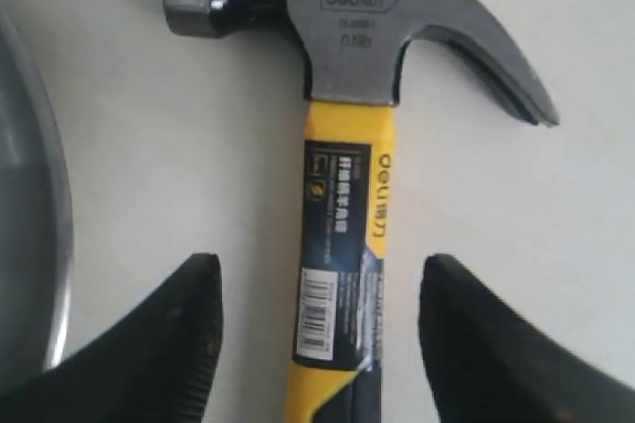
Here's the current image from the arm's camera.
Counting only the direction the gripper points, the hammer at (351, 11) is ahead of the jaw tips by 4.1 cm.
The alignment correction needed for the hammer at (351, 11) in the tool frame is 0.7 cm to the right and 5.6 cm up.
